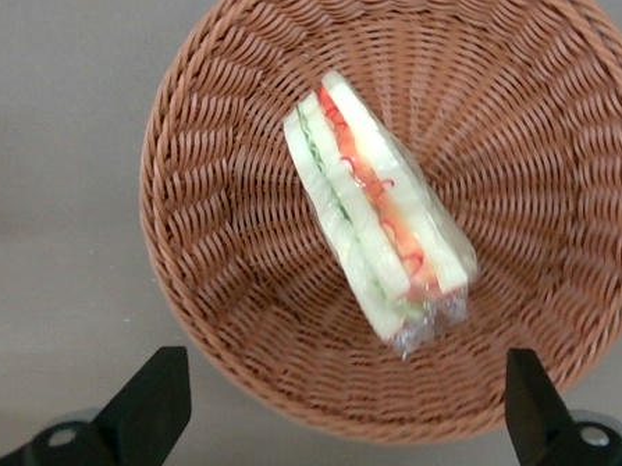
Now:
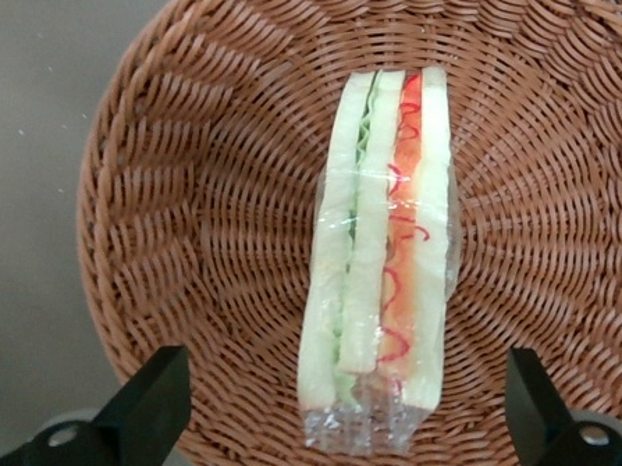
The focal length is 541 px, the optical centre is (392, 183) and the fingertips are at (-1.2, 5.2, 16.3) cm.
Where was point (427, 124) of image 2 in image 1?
[346, 113]
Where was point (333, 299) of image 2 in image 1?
[359, 264]
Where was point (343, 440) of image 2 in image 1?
[419, 341]
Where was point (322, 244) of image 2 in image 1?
[331, 237]
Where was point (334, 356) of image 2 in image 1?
[383, 296]
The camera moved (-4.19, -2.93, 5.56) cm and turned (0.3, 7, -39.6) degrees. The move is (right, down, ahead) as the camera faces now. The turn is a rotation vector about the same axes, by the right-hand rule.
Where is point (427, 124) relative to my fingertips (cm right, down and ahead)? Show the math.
Match in image 1: (346, 113)
Lens distortion: small
With the camera's turn undone = (346, 113) rotated by (-0.3, -7, 39.6) degrees = (339, 79)
Disparity in x = 339 − 427 = -88 px
Pixels from centre = 339 − 392 = -53 px
Depth = (focal length × move right − pixels from centre × move ahead) / disparity = (541 × (-4.19) − (-53) × 5.56) / (-88) = (-2266.79 − (-294.68)) / (-88) = -1972.11 / (-88) = 22.4 cm
Right of the camera = (x − centre x) × depth / focal length = (427 − 392) × 22.4 / 541 = 1.4 cm
Down from the camera = (y − centre y) × depth / focal length = (124 − 183) × 22.4 / 541 = -2.4 cm
Offset = (right, down, depth) − fingertips = (1.4, -2.4, 22.4) − (-1.2, 5.2, 16.3) = (2.6, -7.6, 6.1) cm
If I closed now, would that point be between the fingertips? no
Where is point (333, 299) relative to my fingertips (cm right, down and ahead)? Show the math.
Match in image 1: (359, 264)
Lens distortion: small
With the camera's turn undone = (359, 264) rotated by (-0.3, -7, 39.6) degrees = (251, 206)
Disparity in y = 206 − 299 = -93 px
Pixels from centre = 206 − 183 = 23 px
Depth = (focal length × move down − pixels from centre × move ahead) / disparity = (541 × (-2.93) − 23 × 5.56) / (-93) = (-1585.13 − 127.88) / (-93) = -1713.01 / (-93) = 18.4 cm
Right of the camera = (x − centre x) × depth / focal length = (333 − 392) × 18.4 / 541 = -2.0 cm
Down from the camera = (y − centre y) × depth / focal length = (299 − 183) × 18.4 / 541 = 3.9 cm
Offset = (right, down, depth) − fingertips = (-2.0, 3.9, 18.4) − (-1.2, 5.2, 16.3) = (-0.8, -1.3, 2.1) cm
If I closed now, would that point be between the fingertips? no
